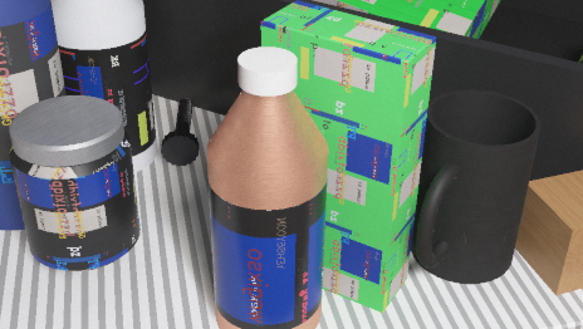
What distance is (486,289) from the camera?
507mm

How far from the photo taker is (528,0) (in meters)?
0.90

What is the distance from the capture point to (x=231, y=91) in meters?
0.67

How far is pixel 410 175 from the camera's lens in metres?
0.45

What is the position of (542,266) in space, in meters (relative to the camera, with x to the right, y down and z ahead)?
(0.170, 0.070, 0.512)

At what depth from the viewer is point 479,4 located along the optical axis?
0.65 meters

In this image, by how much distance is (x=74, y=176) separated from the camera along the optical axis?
1.564ft

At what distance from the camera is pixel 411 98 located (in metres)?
0.41

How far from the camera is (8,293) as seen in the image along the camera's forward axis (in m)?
0.51

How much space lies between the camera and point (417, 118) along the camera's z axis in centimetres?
43.1

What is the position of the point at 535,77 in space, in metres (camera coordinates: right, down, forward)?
(0.172, -0.062, 0.530)
